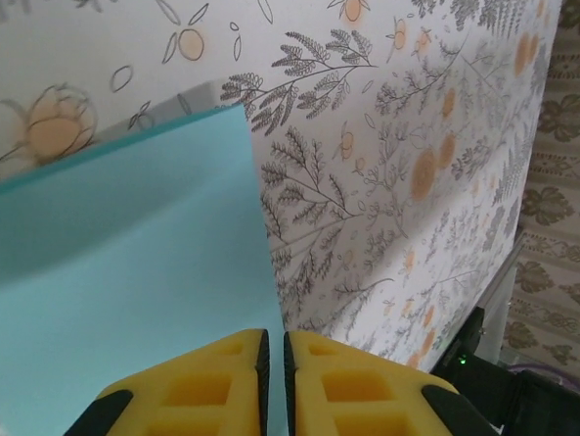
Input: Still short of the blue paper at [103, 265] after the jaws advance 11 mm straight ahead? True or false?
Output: true
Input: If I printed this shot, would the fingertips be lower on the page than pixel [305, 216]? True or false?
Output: True.
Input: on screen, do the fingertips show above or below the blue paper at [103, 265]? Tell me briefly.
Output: The fingertips appear below the blue paper at [103, 265] in the photo.
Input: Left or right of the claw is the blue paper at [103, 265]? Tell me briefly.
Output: Aligning the TCP with the blue paper at [103, 265] requires a shift to the left.
